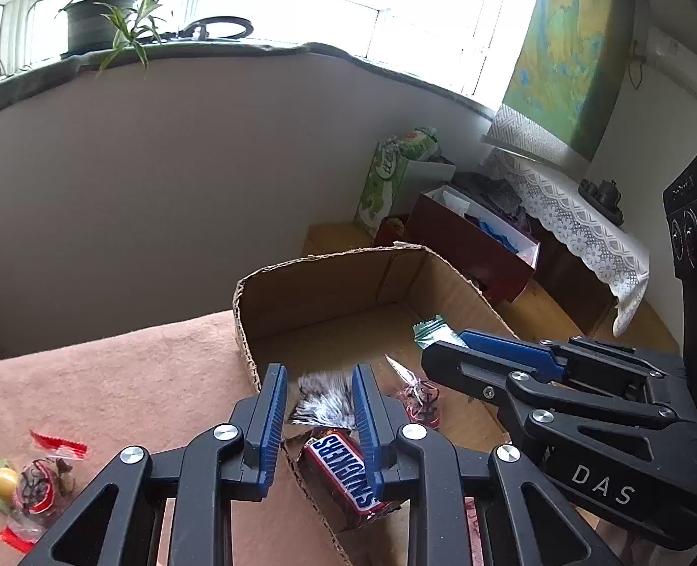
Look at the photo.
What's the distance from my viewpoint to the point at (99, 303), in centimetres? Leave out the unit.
56.6
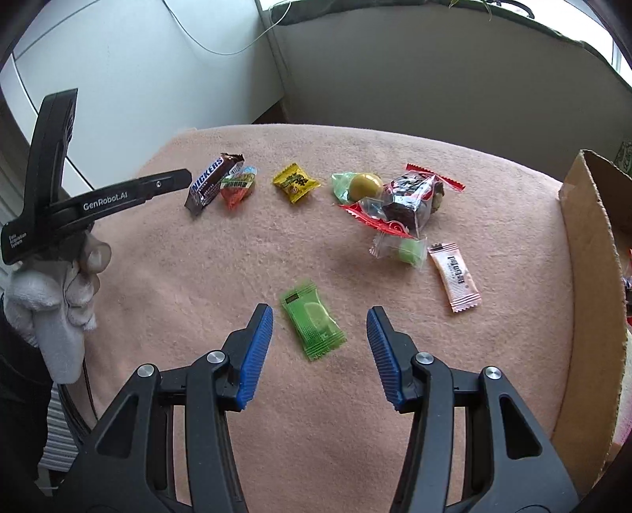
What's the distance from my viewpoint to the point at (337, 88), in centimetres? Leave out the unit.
59.6
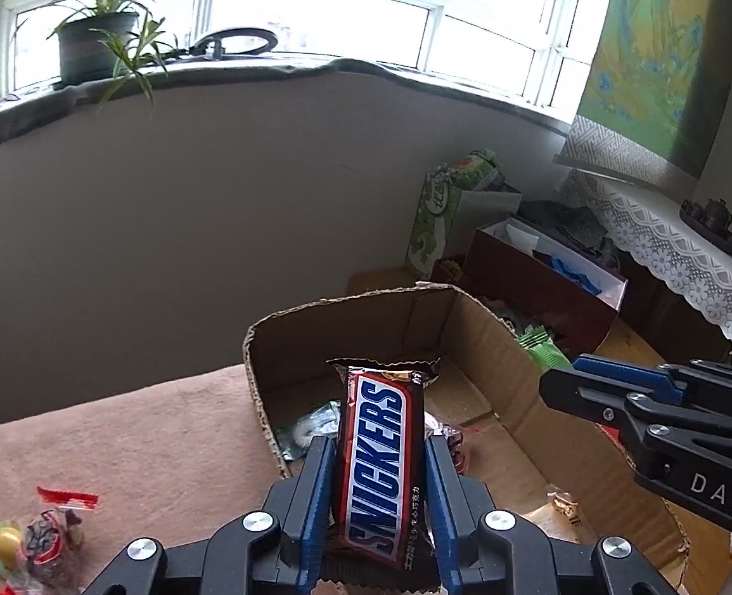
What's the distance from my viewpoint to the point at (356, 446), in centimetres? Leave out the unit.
10.8
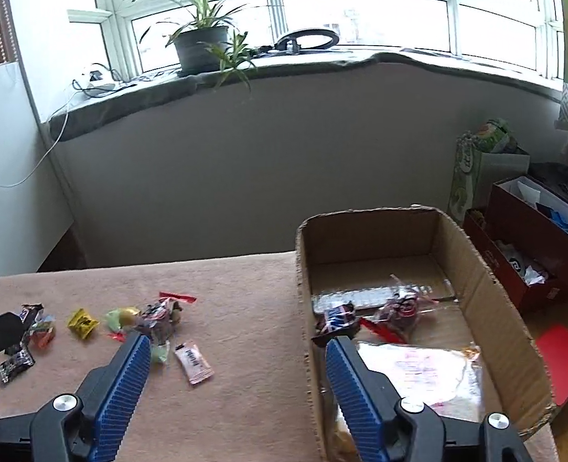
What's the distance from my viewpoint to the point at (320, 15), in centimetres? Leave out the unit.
123.8
